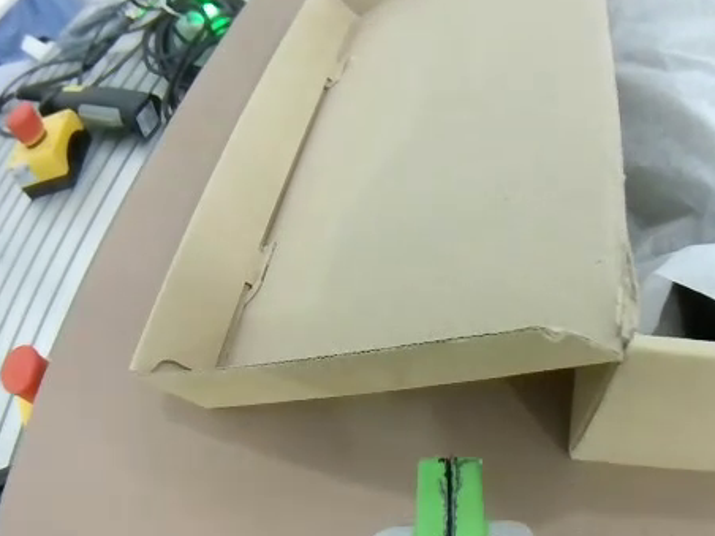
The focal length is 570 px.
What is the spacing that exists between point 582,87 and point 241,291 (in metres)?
0.208

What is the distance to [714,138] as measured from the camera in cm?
20.6

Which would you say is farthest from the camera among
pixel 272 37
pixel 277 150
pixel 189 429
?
pixel 272 37

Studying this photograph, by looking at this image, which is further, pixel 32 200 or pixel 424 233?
pixel 32 200

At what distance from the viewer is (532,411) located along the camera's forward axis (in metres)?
0.248

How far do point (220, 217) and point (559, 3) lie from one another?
0.680 ft

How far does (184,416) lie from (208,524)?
5.9 centimetres

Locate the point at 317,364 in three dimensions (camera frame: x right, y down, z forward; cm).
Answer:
(-1.3, 3.0, 17.7)

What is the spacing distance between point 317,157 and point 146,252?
125 millimetres

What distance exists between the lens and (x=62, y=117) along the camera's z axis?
595 millimetres

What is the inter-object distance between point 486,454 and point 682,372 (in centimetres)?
12.3

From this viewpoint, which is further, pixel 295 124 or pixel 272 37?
pixel 272 37

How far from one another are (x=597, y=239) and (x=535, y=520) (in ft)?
0.443

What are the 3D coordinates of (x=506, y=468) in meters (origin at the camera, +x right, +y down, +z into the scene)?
(0.065, 0.089, 0.236)

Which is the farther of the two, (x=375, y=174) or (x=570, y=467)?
(x=375, y=174)

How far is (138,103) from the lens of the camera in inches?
23.27

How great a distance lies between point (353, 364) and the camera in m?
0.170

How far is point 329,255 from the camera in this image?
274 millimetres

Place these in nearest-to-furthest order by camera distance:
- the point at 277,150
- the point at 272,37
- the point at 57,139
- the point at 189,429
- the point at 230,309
the point at 189,429, the point at 230,309, the point at 277,150, the point at 272,37, the point at 57,139

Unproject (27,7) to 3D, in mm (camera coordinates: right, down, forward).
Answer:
(-1094, -866, 1530)

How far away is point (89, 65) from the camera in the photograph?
2.283 ft

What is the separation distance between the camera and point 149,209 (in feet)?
1.231

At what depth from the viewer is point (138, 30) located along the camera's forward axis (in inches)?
26.24
